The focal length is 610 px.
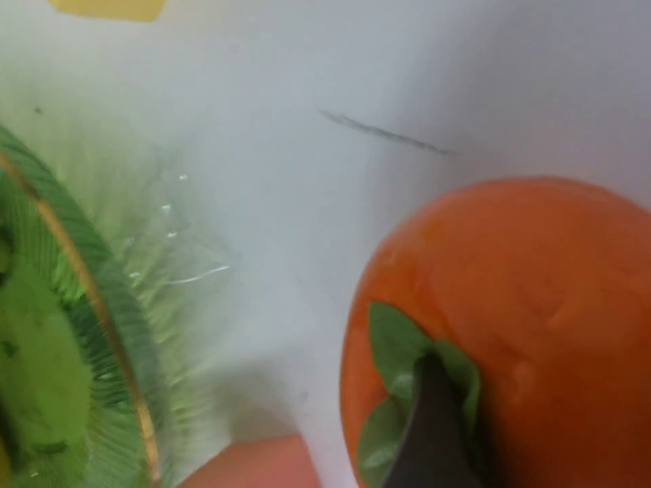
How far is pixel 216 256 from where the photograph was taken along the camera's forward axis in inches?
8.59

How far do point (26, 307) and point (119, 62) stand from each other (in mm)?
124

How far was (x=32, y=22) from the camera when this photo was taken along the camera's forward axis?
0.768ft

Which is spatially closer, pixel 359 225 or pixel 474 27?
pixel 474 27

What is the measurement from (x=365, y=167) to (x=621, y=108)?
0.07 m

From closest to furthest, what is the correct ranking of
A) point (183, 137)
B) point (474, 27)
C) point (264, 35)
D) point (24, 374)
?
point (474, 27) < point (264, 35) < point (183, 137) < point (24, 374)

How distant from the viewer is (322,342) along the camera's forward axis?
0.672 ft

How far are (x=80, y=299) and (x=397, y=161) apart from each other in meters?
0.15

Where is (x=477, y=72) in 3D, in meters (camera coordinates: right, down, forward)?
(0.039, -0.044, 0.156)

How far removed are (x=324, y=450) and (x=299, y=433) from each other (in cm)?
1.1

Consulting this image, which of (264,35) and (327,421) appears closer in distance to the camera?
(264,35)

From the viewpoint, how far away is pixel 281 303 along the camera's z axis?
0.690ft

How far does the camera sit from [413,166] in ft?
0.57

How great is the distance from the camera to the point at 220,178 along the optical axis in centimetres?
20.9

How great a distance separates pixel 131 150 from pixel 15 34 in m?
0.07

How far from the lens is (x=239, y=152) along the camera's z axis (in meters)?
0.20

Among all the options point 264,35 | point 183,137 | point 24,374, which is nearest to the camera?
point 264,35

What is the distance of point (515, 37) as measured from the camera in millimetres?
150

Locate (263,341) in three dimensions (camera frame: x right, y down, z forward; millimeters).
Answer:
(-22, 35, 219)

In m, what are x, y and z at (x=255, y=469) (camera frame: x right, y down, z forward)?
(-0.023, 0.076, 0.206)

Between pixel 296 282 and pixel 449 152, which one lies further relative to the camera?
pixel 296 282

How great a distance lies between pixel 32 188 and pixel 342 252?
0.10m

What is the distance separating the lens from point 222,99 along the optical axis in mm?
200
